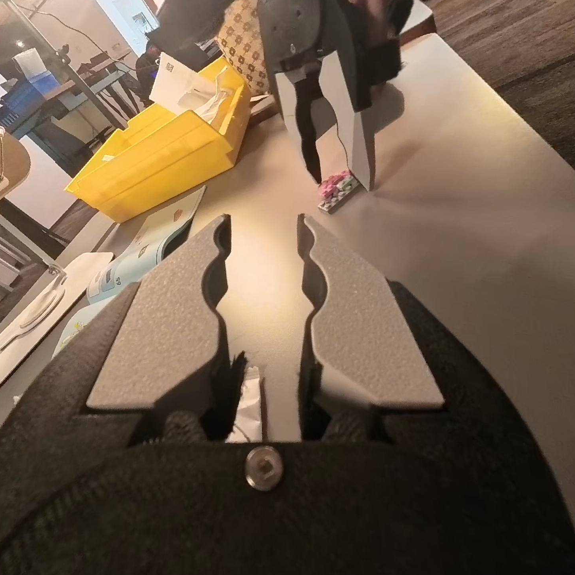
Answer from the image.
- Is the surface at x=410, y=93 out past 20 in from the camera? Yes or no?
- No.
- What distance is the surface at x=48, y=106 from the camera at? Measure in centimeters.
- It's about 177.9 cm away.
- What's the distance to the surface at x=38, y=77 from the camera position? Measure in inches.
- 65.8 in, roughly.
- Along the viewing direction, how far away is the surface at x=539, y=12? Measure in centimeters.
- It's 158.1 cm away.
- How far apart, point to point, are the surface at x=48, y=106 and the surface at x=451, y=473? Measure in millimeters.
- Just about 2581 mm.
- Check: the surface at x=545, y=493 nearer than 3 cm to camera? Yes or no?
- No.
